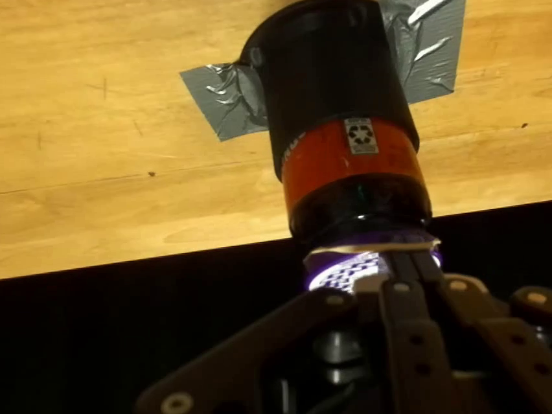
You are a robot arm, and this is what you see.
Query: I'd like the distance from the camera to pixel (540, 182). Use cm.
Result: 46.0 centimetres
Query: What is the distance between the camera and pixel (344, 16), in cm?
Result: 24.2 centimetres
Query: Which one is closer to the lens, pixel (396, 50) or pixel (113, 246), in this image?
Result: pixel (396, 50)
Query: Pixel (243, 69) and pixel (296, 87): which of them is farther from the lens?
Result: pixel (243, 69)
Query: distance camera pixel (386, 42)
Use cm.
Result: 25.8 centimetres
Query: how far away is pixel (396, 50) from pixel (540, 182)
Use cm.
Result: 27.7 centimetres
